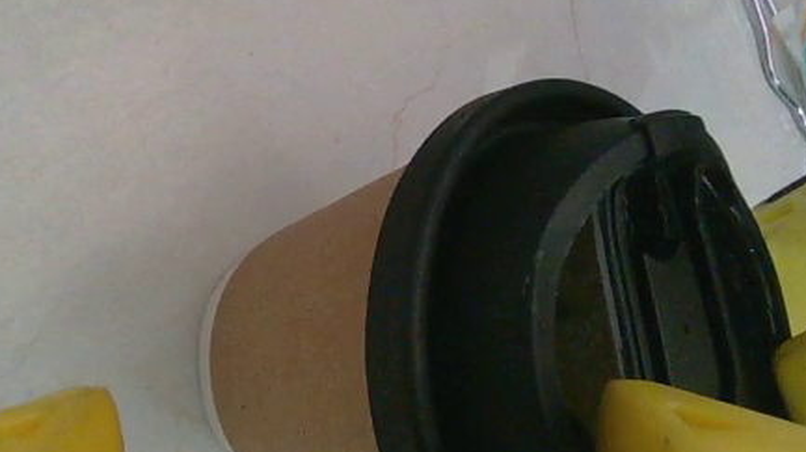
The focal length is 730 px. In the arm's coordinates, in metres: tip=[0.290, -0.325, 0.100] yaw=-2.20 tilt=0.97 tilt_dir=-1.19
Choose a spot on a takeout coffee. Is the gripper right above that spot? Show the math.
Takeout coffee: pixel (306, 358)
Where the gripper would land: (355, 423)
Gap right in the picture: about 0.010 m (measured parallel to the ground, though from here the point appears left of the landing spot)
Gap up in the picture: about 0.010 m
Picture right, in the arm's axes = (cos(yaw), sin(yaw)) = (cos(-2.20), sin(-2.20)) = (-0.589, -0.808)
Picture up, in the arm's axes = (-sin(yaw), cos(yaw)) = (0.808, -0.589)
Move = gap right * picture right + gap up * picture up = 0.010 * (-0.589, -0.808) + 0.010 * (0.808, -0.589) = (0.002, -0.014) m
New position = tip + move = (0.290, -0.325) + (0.002, -0.014) = (0.292, -0.339) m
Length of the move = sqrt(0.002^2 + (-0.014)^2) = 0.014 m
Lined up (within 0.02 m)? 0.014 < 0.02, so yes
